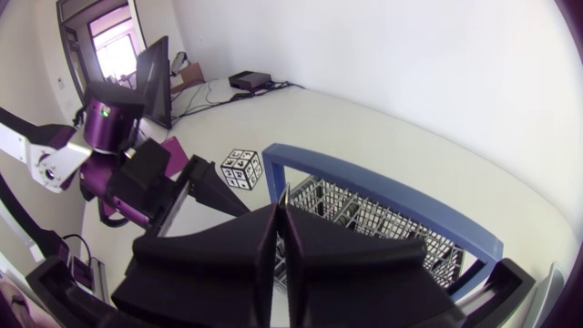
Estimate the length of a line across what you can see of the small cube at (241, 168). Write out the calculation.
Actual span ≈ 8.2 cm
Endpoints: (239, 188), (243, 150)
Apparent span = √((243 − 239)² + (188 − 150)²) = 38 px
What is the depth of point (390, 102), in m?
0.569
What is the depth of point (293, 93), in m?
0.824
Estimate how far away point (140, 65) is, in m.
0.871
